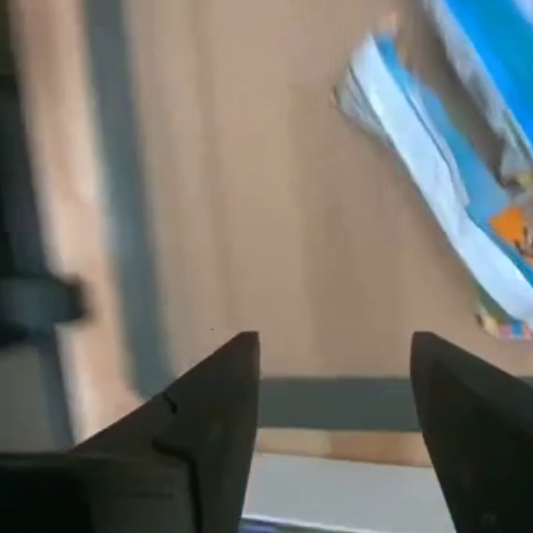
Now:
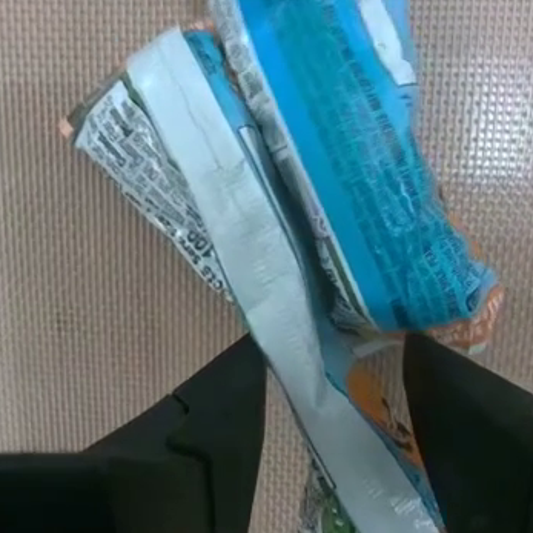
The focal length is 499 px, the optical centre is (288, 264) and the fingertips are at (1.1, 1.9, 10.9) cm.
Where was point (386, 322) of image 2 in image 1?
out of view
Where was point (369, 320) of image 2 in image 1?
out of view
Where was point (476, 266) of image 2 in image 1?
out of view
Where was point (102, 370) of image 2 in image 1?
[355, 236]
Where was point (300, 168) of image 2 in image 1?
[485, 74]
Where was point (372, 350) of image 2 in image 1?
[529, 196]
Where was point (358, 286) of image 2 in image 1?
[527, 136]
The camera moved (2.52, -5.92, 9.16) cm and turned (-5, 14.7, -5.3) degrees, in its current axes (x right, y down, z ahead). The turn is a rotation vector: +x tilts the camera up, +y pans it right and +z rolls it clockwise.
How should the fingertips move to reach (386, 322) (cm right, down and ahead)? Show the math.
Match in image 1: out of view, so can't triangulate
Depth ≈ 10.1 cm
Right of the camera = (x − centre x) × depth / focal length = (386 − 288) × 10.1 / 499 = 2.0 cm
Down from the camera = (y − centre y) × depth / focal length = (322 − 264) × 10.1 / 499 = 1.2 cm
Offset = (right, down, depth) − fingertips = (2.0, 1.2, 10.1) − (1.1, 1.9, 10.9) = (0.9, -0.7, -0.8) cm
Between the fingers? yes
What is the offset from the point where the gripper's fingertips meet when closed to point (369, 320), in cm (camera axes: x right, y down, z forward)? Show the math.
Match in image 1: out of view, so can't triangulate
Depth ≈ 10.1 cm
Right of the camera = (x − centre x) × depth / focal length = (369 − 288) × 10.1 / 499 = 1.6 cm
Down from the camera = (y − centre y) × depth / focal length = (320 − 264) × 10.1 / 499 = 1.1 cm
Offset = (right, down, depth) − fingertips = (1.6, 1.1, 10.1) − (1.1, 1.9, 10.9) = (0.5, -0.8, -0.8) cm
Between the fingers? yes
